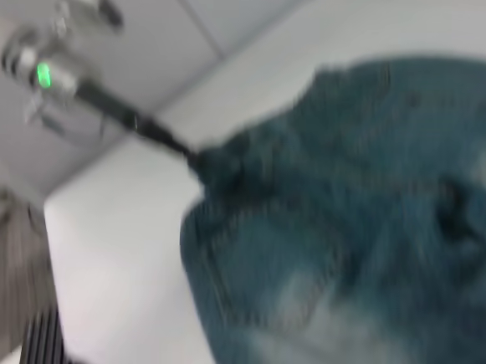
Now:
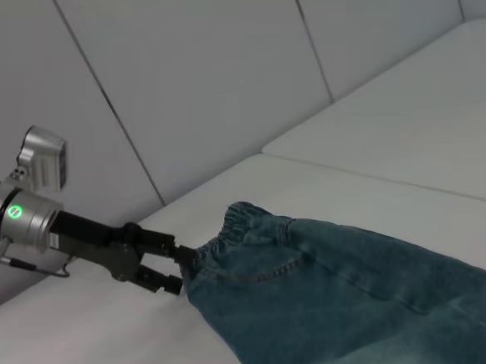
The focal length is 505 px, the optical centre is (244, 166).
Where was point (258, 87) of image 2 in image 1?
out of view
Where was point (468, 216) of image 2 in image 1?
out of view
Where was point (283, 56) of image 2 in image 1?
out of view
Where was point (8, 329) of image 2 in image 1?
[105, 178]
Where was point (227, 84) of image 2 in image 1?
out of view
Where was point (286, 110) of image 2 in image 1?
out of view
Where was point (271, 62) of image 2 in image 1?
out of view
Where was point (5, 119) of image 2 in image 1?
out of view
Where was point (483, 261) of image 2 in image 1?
out of view
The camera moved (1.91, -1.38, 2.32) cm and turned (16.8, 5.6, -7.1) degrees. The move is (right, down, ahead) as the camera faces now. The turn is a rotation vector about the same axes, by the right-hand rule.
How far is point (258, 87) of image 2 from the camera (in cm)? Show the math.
Match in image 1: out of view, so can't triangulate
Estimated depth ≈ 91.6 cm
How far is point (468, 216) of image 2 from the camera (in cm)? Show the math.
Match in image 1: out of view, so can't triangulate
Estimated depth ≈ 49.7 cm
